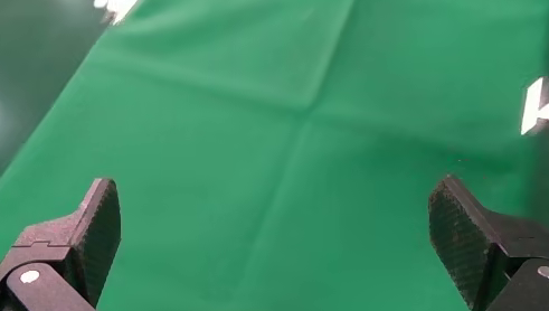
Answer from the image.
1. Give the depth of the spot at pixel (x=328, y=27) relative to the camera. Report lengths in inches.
26.8
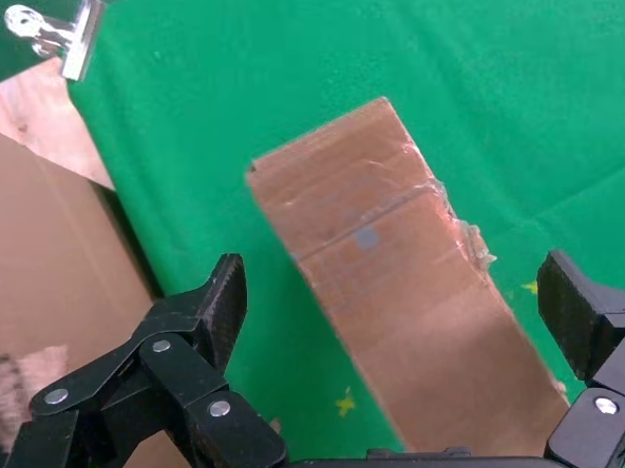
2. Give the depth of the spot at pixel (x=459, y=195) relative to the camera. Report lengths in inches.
15.1
